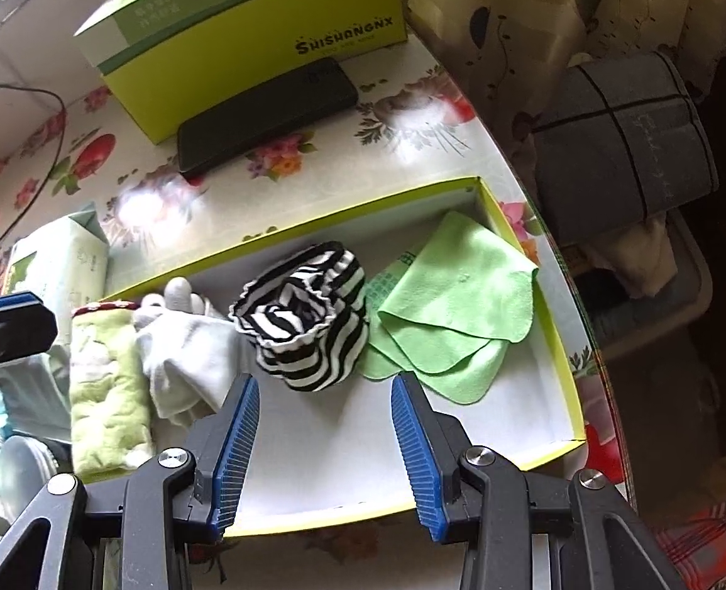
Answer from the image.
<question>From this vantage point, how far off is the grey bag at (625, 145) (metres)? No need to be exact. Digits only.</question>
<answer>0.40</answer>
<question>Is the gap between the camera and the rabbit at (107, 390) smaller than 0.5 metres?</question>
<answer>yep</answer>
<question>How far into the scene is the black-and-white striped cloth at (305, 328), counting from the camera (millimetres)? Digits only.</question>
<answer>176</answer>
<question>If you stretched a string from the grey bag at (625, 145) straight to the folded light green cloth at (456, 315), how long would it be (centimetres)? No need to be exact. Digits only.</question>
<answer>42</answer>
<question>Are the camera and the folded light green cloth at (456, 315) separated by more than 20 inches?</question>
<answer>nope</answer>
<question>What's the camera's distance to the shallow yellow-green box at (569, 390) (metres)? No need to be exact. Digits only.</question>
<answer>0.16</answer>
